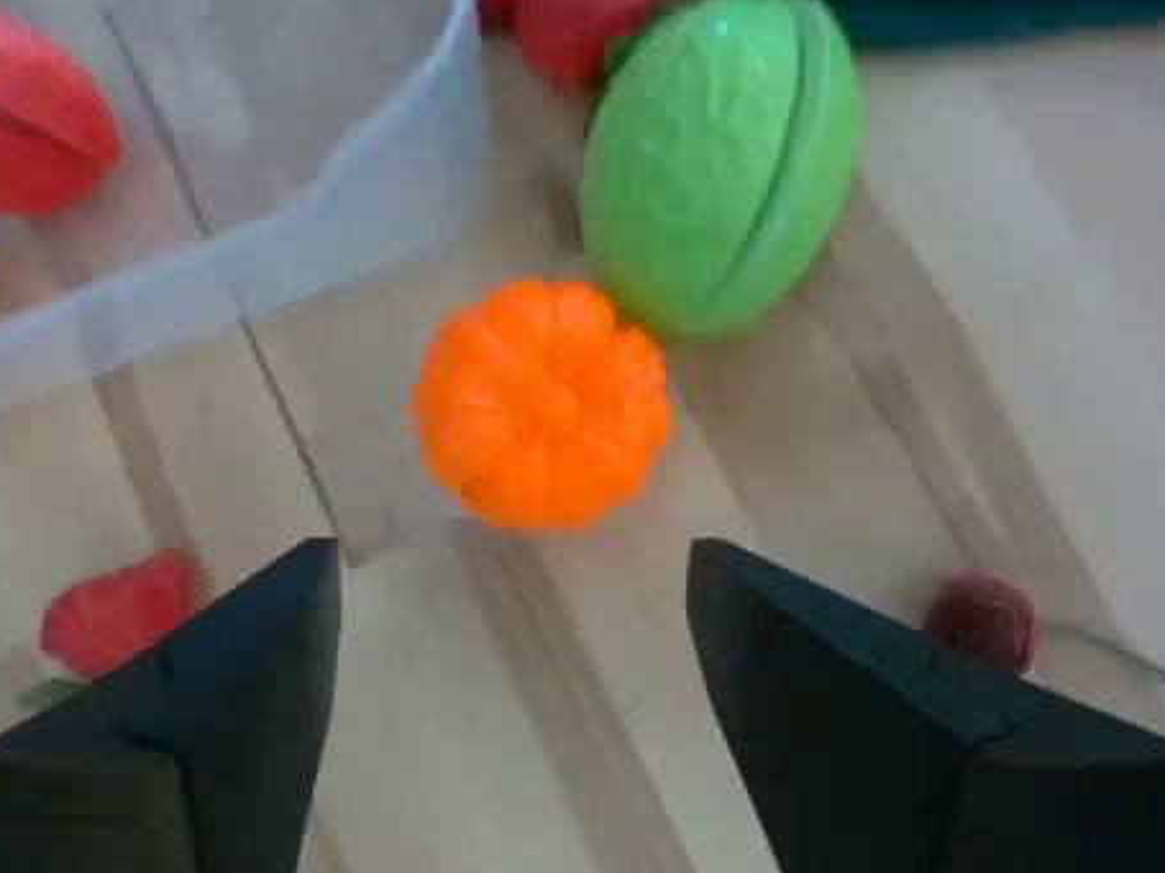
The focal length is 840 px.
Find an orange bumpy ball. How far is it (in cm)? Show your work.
Location: (544, 405)
Opposite edges: (413, 404), (669, 404)
Apparent size = 669 - 413 = 256 px
True size: about 5.0 cm
Distance from the camera = focal length * true size / apparent size = 840 * 5.0 / 256 = 16.4 cm
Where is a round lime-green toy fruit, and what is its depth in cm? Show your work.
Location: (725, 129)
Opposite edges: (587, 165), (853, 165)
Apparent size = 853 - 587 = 266 px
True size: about 4.9 cm
Distance from the camera = focal length * true size / apparent size = 840 * 4.9 / 266 = 15.5 cm
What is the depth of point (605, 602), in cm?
18.8
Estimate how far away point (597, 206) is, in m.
0.163
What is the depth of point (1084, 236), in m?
0.174
